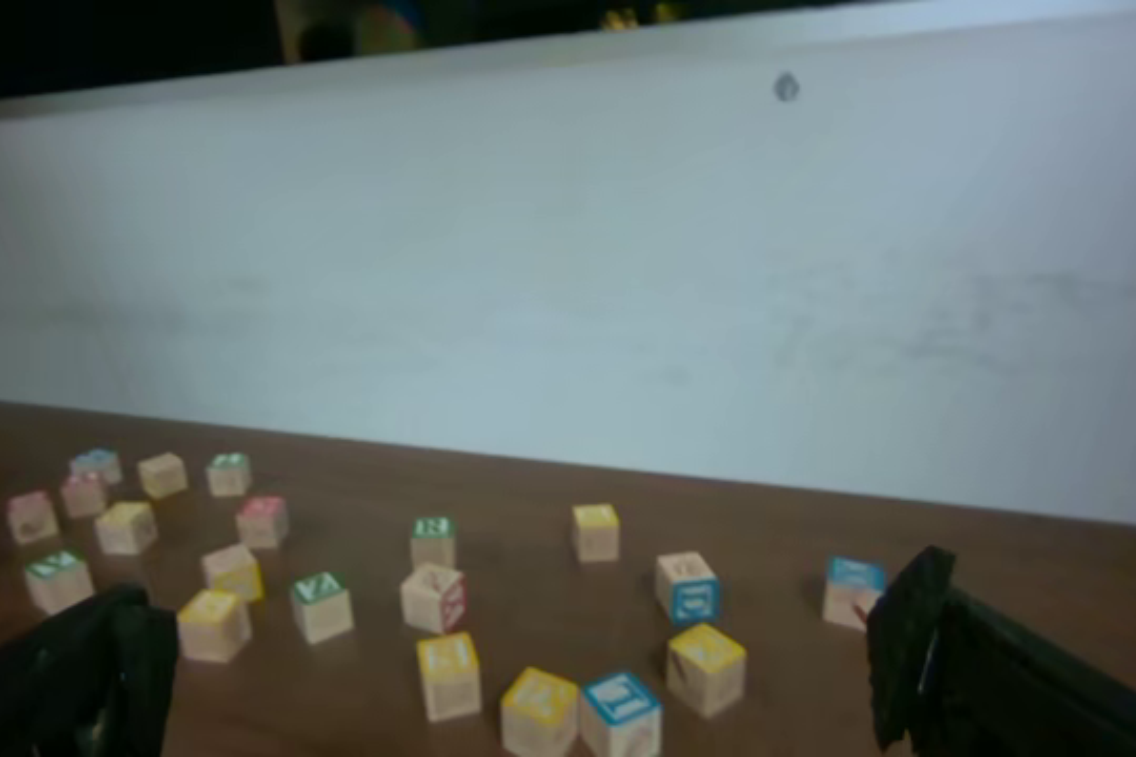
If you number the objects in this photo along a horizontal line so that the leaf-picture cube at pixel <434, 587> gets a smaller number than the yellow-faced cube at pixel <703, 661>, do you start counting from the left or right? left
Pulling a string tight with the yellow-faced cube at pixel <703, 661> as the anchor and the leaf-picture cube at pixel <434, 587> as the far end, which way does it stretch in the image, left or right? left
